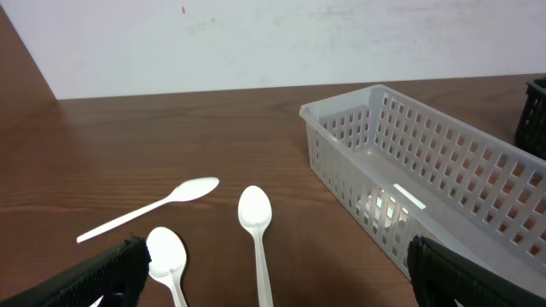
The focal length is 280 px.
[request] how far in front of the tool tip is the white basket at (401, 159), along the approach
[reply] Roughly 9.9 inches.
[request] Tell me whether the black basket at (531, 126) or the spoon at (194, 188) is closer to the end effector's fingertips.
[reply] The spoon, it's closer.
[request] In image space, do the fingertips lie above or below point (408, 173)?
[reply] In the image, the fingertips are below point (408, 173).
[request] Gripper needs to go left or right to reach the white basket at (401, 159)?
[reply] Right, I think.
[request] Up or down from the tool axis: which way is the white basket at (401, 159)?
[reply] Move down.
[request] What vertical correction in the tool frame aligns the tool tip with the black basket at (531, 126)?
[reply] Shift 2.0 inches down.
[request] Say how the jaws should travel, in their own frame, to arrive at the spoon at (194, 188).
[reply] Move the gripper 4.1 inches left, 4.9 inches down and 9.1 inches forward.
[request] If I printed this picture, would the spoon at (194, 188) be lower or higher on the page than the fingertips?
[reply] In the picture, the spoon at (194, 188) appears higher than the fingertips.
